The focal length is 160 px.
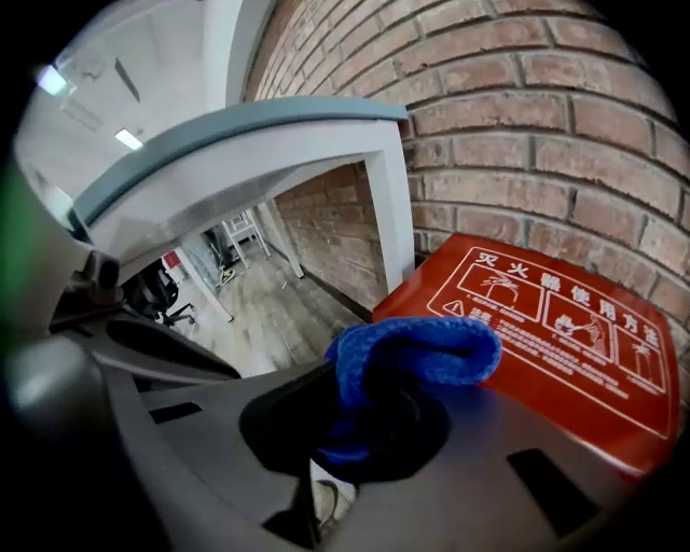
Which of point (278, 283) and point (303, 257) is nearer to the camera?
point (303, 257)

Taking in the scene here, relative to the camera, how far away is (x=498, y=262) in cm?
15.0

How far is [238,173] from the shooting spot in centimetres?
12.9

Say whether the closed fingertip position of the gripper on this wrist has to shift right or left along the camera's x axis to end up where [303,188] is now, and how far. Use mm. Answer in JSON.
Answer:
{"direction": "left", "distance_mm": 192}

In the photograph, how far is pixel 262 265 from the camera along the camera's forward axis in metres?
2.04

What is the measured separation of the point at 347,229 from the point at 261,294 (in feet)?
3.98

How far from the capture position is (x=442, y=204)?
0.26 metres

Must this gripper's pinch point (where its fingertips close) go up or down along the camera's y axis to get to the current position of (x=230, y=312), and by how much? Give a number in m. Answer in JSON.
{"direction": "down", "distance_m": 0.265}

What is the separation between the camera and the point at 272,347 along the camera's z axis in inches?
33.66

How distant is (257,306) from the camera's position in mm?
1259

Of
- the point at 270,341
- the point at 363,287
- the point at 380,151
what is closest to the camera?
the point at 380,151

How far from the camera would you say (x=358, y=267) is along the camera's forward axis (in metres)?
0.64

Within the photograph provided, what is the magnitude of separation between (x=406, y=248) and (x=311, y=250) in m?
0.78

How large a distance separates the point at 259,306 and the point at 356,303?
0.89m

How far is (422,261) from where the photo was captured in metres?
0.37

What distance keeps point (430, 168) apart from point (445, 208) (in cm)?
7.8

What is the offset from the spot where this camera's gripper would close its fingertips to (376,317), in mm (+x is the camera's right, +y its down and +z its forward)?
(36, -14, 51)

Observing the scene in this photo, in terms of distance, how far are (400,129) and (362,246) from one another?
0.35 meters

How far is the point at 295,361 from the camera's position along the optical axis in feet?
2.44

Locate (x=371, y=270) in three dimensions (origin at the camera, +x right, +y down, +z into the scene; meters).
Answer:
(0.083, -0.028, 0.572)

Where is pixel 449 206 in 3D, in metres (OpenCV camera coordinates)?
(0.184, -0.130, 0.254)

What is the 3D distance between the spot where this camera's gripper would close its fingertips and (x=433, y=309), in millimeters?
96

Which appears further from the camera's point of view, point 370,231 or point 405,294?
point 370,231

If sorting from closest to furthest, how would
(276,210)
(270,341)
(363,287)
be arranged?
(363,287), (270,341), (276,210)

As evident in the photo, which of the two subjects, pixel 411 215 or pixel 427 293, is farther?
pixel 411 215

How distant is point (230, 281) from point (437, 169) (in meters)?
2.49

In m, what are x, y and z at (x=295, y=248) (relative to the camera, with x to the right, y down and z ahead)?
(-0.427, -0.243, 1.294)
